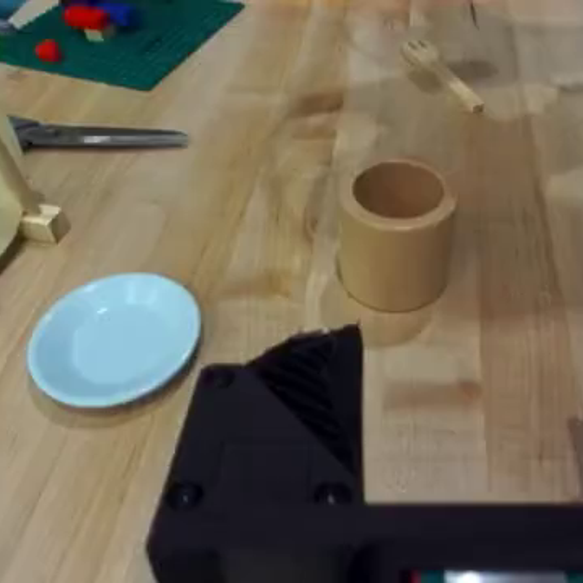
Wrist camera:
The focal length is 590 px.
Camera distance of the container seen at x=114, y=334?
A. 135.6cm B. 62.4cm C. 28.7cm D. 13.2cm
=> C.
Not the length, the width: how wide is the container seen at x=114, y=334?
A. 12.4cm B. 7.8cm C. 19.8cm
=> B.
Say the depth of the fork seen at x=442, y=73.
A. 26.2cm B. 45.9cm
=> B.
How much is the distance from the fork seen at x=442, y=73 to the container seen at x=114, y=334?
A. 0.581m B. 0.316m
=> B.
